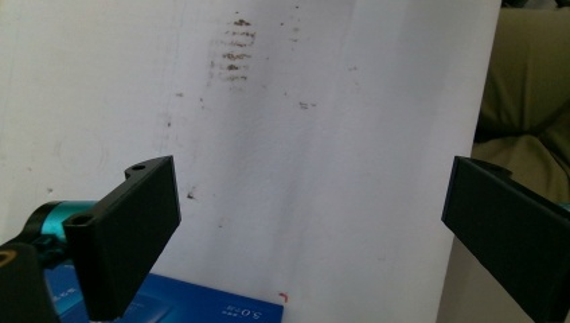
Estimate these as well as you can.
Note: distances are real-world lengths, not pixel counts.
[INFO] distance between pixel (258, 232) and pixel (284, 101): 13 centimetres
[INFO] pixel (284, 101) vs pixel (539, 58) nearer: Pixel (284, 101)
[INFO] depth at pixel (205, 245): 29 centimetres
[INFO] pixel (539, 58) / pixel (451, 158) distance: 24 centimetres
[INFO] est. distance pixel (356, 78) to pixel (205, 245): 22 centimetres
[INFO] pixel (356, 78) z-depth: 28 centimetres
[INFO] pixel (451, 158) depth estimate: 27 centimetres
